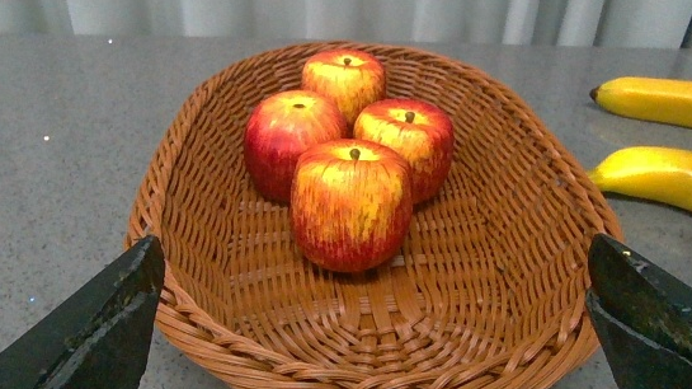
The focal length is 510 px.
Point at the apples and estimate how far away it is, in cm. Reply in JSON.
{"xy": [351, 205], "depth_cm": 25.2}
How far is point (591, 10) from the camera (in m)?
0.640
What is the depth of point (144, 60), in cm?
59.5
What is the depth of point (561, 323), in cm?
18.5
